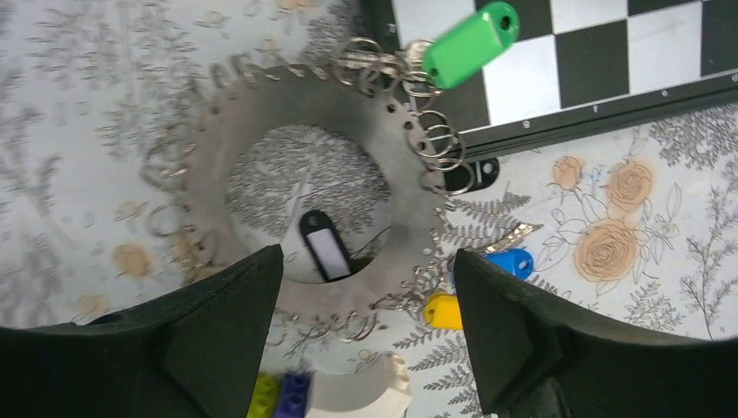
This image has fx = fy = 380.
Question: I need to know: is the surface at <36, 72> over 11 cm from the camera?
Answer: Yes.

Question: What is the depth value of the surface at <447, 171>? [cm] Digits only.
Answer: 18.7

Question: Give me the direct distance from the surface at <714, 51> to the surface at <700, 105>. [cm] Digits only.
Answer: 2.5

